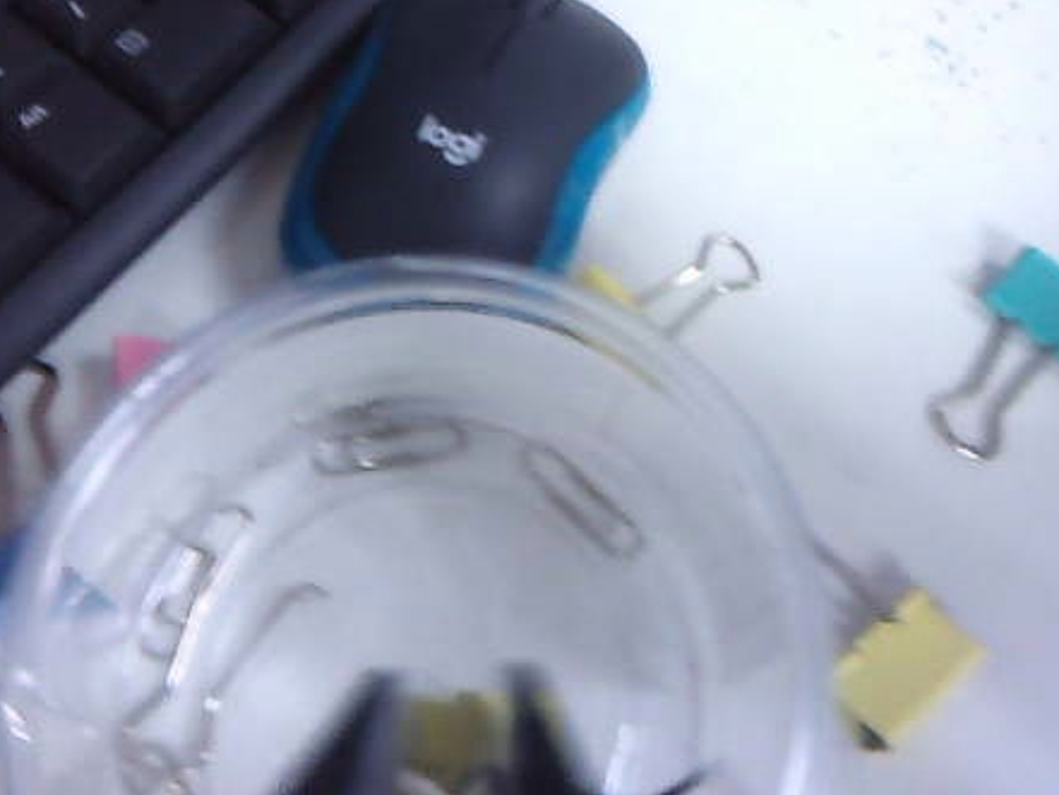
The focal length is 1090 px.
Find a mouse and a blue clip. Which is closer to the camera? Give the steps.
Mouse: at (479, 116), depth ~ 19.8 cm
Blue clip: at (1038, 296), depth ~ 23.8 cm
Depths: 19.8 < 23.8
Closer to the camera: mouse
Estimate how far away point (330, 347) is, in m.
0.164
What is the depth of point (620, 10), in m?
0.266
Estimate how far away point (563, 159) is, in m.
0.202
